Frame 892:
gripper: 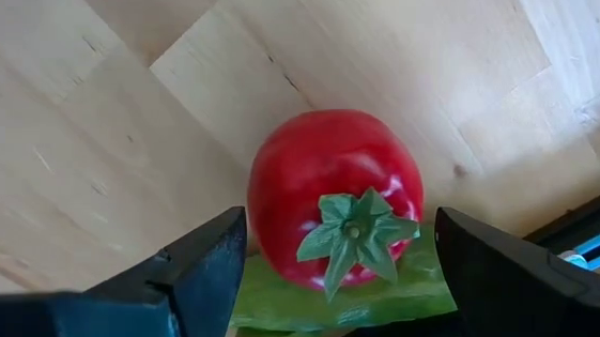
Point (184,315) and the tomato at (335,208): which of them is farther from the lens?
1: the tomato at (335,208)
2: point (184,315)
1
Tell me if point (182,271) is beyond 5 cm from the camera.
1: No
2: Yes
2
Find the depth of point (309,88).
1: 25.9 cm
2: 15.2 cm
2
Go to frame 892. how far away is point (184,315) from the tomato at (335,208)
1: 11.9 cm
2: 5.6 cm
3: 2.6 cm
2
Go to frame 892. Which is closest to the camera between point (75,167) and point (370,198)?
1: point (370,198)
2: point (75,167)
1
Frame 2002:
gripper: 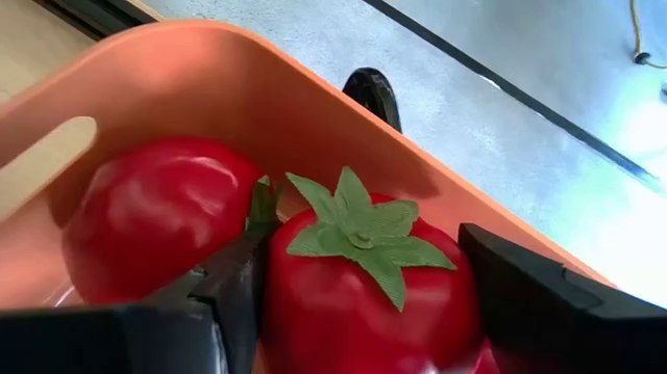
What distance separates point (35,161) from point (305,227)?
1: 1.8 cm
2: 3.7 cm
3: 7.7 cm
3
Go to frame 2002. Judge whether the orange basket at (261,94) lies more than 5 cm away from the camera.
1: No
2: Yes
2
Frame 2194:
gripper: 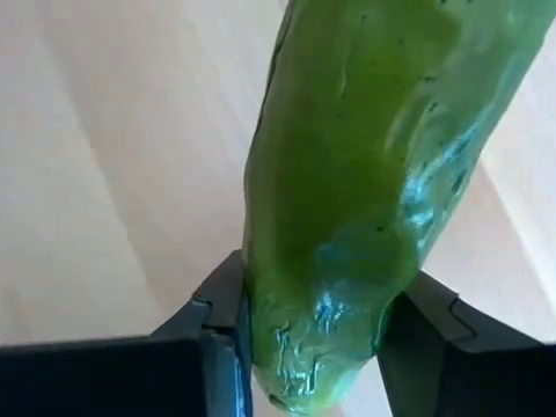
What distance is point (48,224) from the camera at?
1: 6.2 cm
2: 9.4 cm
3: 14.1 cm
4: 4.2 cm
3
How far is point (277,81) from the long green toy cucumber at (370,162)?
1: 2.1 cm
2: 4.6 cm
1
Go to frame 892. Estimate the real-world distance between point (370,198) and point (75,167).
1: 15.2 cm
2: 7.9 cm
1
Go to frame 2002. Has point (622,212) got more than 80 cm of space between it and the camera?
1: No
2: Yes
2
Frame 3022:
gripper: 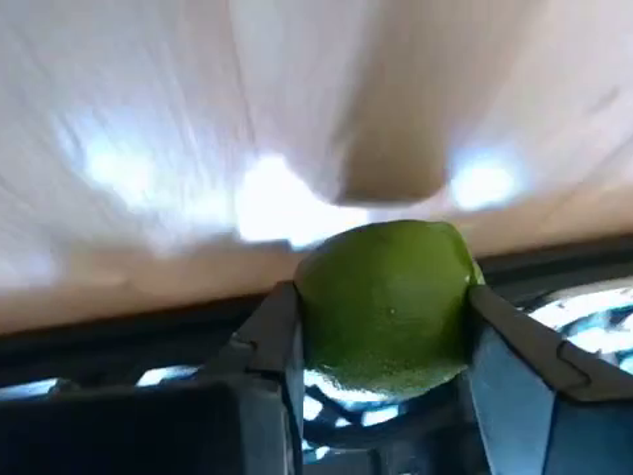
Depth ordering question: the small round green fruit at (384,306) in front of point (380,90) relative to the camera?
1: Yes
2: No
2
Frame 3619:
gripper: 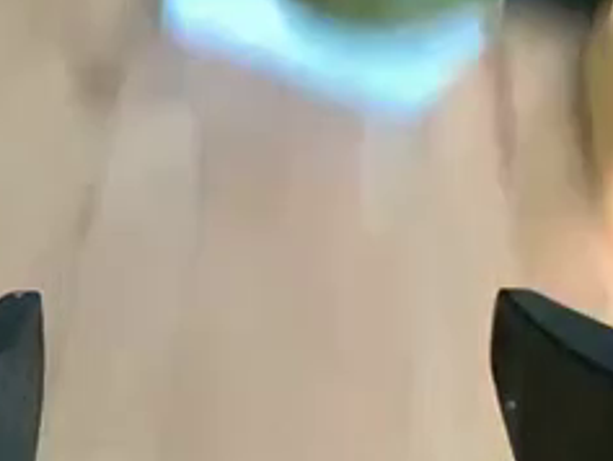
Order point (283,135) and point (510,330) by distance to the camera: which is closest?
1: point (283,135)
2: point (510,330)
2
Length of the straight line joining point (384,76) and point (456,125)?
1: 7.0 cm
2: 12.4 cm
1
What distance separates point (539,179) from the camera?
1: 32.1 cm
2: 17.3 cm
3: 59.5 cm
3
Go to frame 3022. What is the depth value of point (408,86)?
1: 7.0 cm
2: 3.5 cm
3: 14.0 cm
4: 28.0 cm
1
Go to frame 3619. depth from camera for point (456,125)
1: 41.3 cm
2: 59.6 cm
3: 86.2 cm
2
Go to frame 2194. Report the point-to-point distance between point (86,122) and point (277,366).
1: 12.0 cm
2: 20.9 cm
1
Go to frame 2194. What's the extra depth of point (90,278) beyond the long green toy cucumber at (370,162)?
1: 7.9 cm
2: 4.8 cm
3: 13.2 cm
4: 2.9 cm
1
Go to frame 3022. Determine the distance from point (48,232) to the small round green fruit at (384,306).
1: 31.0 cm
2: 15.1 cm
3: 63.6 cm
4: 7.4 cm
4
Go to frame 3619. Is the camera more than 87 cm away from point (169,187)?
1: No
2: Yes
1
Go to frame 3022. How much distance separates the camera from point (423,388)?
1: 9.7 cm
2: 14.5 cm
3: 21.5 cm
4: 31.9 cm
1
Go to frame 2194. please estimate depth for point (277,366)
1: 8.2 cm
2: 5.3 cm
1
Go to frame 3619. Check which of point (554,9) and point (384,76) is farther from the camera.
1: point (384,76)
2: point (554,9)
2
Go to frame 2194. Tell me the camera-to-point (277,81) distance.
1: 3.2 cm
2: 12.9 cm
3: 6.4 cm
3
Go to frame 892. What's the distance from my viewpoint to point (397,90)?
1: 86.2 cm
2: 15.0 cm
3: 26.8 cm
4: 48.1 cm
2
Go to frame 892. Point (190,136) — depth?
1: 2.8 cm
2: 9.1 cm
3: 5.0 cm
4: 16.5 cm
4
